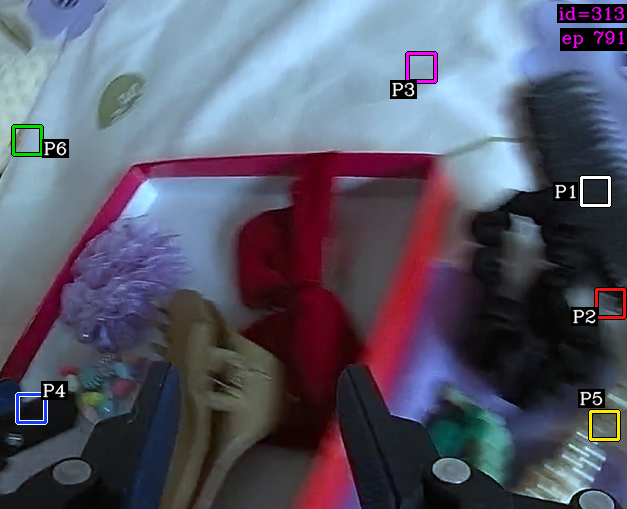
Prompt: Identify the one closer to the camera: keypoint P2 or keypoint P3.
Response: Keypoint P2.

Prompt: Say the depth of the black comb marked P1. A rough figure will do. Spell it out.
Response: Two hundred millimetres.

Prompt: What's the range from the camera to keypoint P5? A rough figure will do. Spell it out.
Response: One hundred forty-nine millimetres.

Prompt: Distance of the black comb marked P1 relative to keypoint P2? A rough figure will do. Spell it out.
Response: Fifty-five millimetres.

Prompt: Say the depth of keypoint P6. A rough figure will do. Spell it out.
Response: Four hundred thirty-five millimetres.

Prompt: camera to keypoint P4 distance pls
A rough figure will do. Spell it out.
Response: One hundred seventy-seven millimetres.

